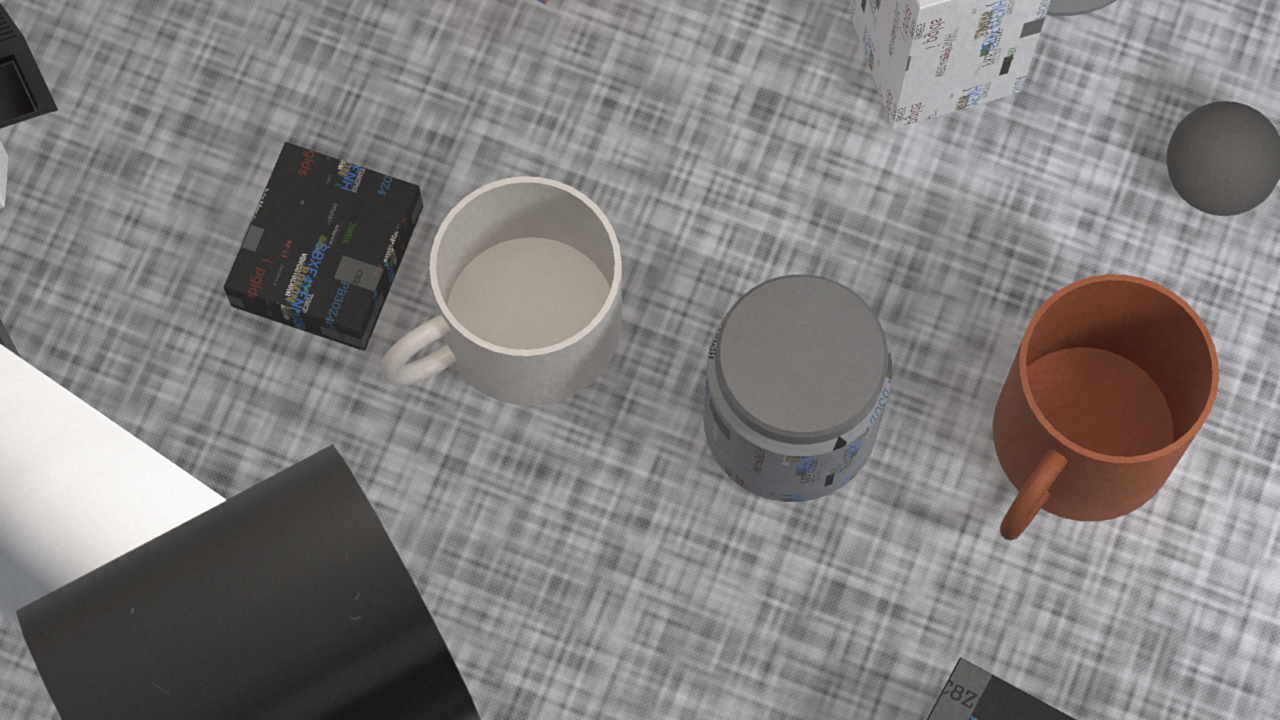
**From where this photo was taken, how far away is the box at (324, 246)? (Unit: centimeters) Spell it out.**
one hundred thirty-six centimetres

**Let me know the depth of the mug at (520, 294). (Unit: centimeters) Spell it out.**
one hundred thirty-eight centimetres

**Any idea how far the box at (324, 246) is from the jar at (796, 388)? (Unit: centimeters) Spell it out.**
twenty-six centimetres

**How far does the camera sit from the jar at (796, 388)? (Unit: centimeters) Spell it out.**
one hundred twenty-six centimetres

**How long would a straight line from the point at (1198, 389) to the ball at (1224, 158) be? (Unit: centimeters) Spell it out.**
twelve centimetres

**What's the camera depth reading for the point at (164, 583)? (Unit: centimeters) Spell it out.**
sixty-one centimetres

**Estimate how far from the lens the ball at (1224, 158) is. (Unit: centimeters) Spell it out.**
one hundred thirty-five centimetres

